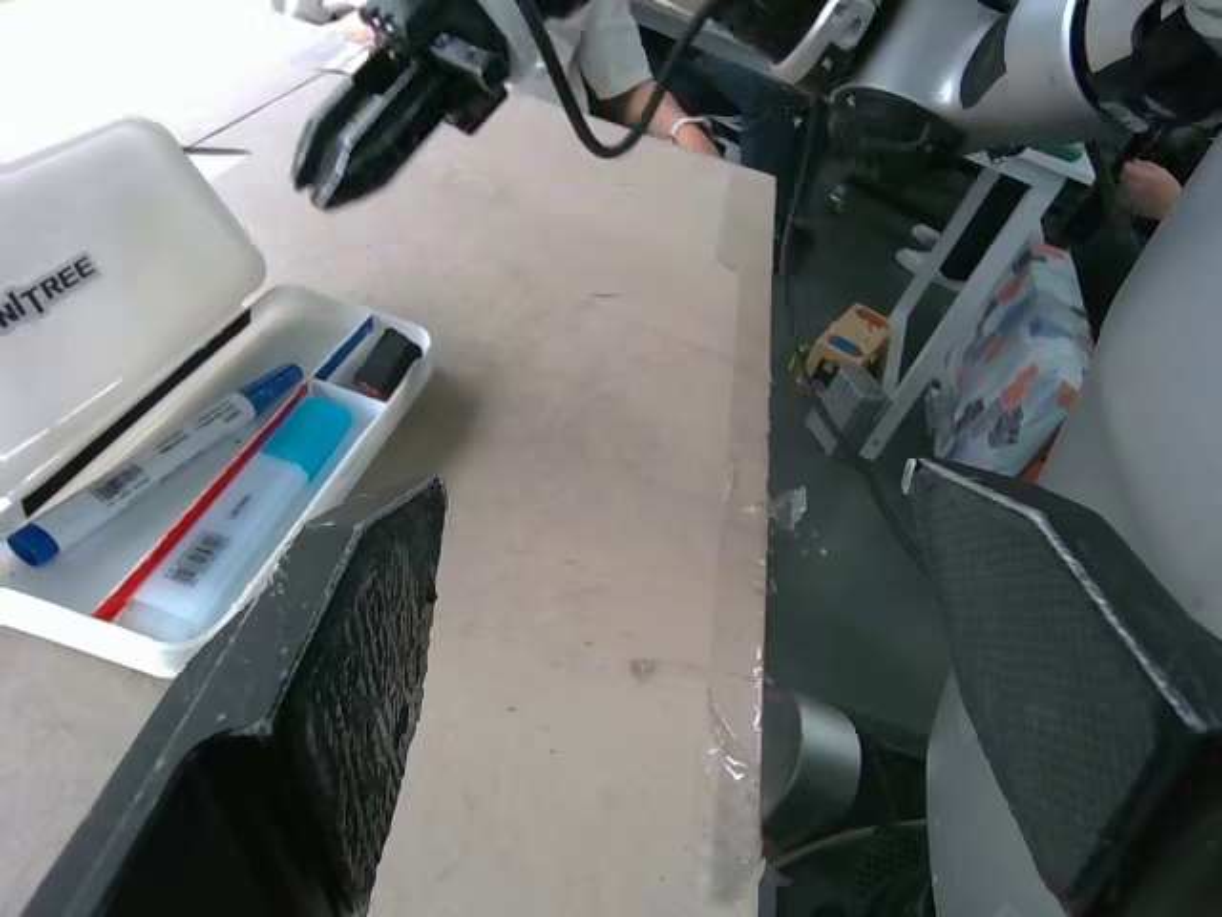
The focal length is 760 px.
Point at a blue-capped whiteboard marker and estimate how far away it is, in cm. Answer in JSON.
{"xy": [90, 507], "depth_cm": 25.2}
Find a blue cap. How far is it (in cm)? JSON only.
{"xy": [312, 430], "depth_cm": 30.0}
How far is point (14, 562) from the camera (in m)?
0.233
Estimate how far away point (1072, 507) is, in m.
0.077
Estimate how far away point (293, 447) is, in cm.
29.3
